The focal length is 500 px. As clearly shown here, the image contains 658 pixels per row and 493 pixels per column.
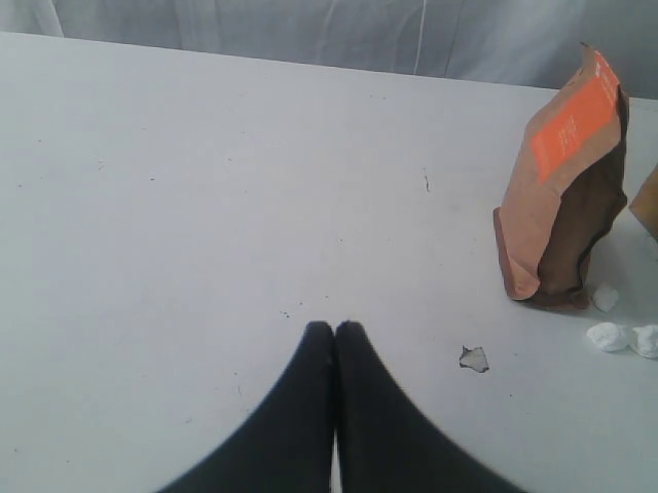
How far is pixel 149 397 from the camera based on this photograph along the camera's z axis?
0.322 m

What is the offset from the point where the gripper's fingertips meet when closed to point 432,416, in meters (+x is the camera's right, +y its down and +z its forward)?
(0.066, 0.092, 0.208)

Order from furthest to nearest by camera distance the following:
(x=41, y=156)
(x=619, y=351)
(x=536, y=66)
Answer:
(x=536, y=66) > (x=41, y=156) > (x=619, y=351)

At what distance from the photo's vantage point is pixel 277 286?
40.0cm

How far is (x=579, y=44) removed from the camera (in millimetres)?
764

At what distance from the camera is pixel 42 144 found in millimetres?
523

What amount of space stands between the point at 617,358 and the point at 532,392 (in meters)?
0.080

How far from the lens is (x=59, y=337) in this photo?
351mm

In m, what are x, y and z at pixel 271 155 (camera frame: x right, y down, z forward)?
(-0.060, -0.073, 0.541)

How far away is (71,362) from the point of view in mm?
337

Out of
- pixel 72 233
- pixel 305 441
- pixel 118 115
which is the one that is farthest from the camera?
pixel 118 115

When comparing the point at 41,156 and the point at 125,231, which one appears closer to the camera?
the point at 125,231

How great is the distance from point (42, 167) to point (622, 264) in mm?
545

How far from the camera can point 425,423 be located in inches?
3.02

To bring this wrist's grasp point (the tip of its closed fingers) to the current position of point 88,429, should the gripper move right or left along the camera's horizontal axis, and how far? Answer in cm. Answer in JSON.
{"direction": "left", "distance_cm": 14.4}

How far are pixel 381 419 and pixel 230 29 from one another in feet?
2.748

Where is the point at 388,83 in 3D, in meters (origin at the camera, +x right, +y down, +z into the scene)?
(0.083, -0.193, 0.697)

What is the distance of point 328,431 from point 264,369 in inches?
10.88

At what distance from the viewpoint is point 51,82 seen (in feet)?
2.047

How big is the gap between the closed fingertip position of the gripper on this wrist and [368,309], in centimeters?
27.4

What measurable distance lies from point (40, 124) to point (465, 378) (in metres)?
0.498

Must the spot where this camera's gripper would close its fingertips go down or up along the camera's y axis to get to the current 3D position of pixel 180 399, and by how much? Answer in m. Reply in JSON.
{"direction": "down", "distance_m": 0.079}

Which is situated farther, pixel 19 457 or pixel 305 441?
pixel 19 457

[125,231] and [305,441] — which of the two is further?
[125,231]

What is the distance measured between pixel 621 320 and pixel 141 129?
0.496m

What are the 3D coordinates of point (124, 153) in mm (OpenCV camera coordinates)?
(-207, -72, 521)

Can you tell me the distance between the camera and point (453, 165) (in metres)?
0.555
